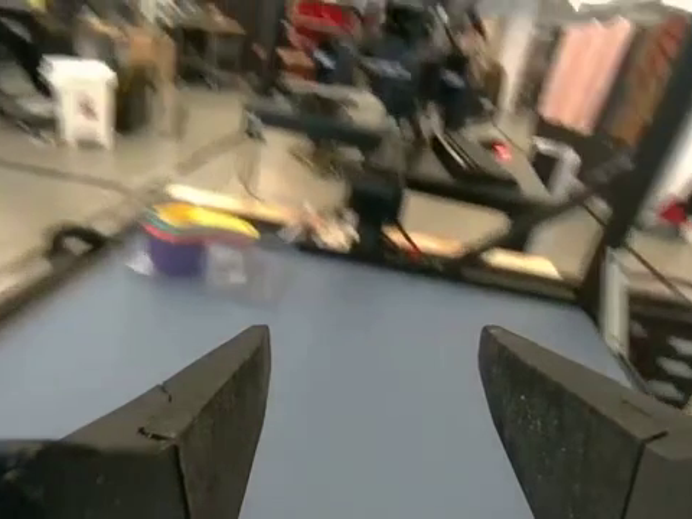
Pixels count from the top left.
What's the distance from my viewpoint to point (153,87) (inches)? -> 176.6
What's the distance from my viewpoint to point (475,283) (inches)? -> 30.1
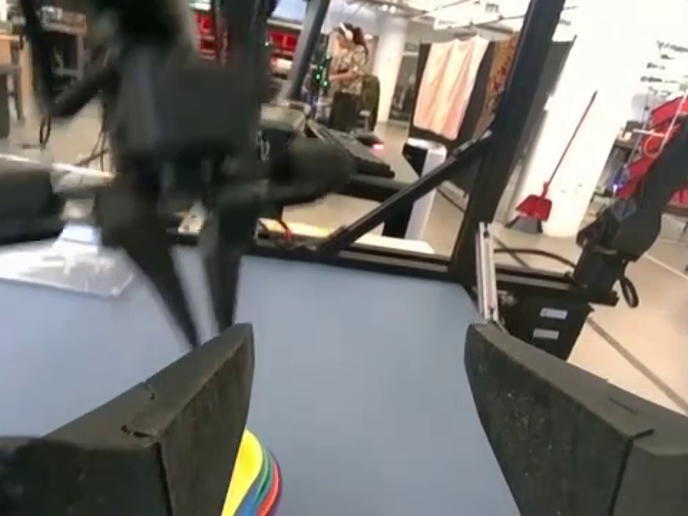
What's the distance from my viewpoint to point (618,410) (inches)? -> 2.6
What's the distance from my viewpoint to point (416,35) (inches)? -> 183.4
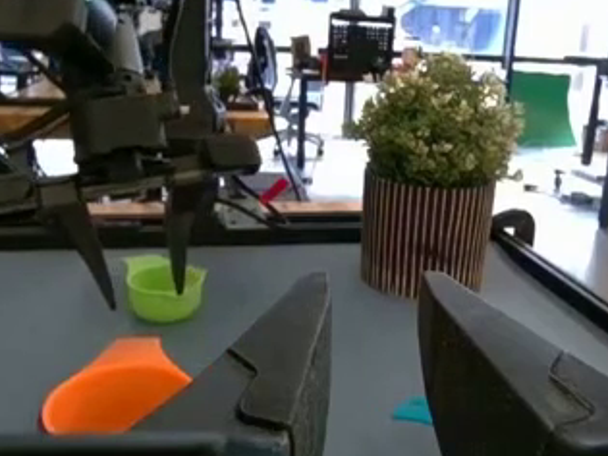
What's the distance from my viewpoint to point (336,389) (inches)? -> 17.4
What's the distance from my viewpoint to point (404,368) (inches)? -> 18.5
